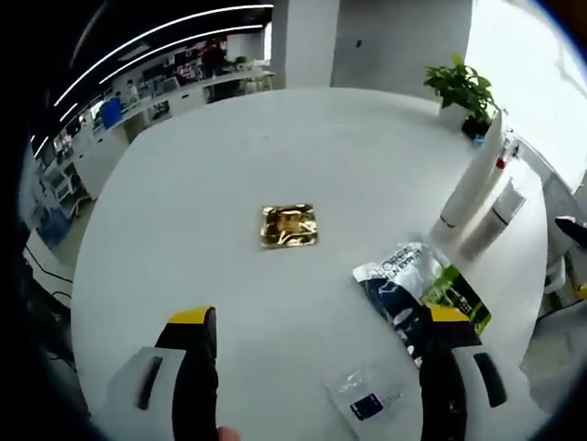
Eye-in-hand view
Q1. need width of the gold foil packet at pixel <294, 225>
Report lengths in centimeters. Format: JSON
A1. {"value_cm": 6.7}

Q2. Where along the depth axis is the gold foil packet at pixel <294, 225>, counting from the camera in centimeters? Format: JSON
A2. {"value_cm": 22.9}

